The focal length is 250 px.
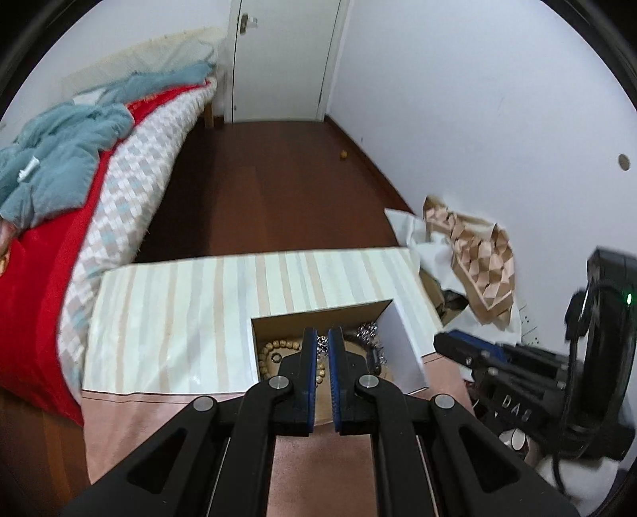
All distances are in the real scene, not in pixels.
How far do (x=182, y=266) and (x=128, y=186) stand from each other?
0.314 m

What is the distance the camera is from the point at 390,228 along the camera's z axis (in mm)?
1222

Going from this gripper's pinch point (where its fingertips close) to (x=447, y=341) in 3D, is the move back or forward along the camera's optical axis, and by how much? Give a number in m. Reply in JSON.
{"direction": "forward", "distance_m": 0.033}

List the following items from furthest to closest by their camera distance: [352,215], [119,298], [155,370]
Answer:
[352,215]
[119,298]
[155,370]

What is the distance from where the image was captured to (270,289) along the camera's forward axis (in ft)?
1.166

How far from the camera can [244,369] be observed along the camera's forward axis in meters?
0.278

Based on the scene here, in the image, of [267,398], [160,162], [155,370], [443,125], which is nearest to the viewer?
[267,398]

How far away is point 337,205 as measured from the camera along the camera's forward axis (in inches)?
49.41

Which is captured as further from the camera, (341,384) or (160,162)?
(160,162)

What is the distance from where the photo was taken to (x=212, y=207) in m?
1.096

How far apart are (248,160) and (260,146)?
0.747ft

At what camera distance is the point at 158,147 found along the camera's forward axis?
56.4 centimetres

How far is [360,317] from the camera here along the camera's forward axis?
0.311 meters

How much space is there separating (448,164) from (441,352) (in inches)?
39.31

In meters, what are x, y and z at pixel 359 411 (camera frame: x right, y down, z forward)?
(0.012, 0.044, 0.067)

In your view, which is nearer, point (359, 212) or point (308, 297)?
point (308, 297)

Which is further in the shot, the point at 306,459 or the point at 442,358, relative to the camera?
the point at 442,358

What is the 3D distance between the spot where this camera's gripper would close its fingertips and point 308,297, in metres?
0.230

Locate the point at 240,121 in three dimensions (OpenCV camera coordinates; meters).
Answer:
(-0.729, -1.363, 1.851)

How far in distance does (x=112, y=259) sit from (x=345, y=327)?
430 millimetres

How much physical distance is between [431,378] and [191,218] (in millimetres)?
1130

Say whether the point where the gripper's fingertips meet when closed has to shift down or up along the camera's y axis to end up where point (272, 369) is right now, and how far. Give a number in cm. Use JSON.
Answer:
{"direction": "down", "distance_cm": 9.0}

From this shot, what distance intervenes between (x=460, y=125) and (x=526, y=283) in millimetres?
661

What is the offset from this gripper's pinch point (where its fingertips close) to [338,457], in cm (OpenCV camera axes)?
(2.2, 19.0, 9.7)

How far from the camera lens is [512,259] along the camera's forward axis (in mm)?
645

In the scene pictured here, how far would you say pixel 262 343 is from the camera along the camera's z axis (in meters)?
0.297

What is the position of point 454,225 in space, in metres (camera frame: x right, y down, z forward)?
(0.521, -0.171, 0.833)
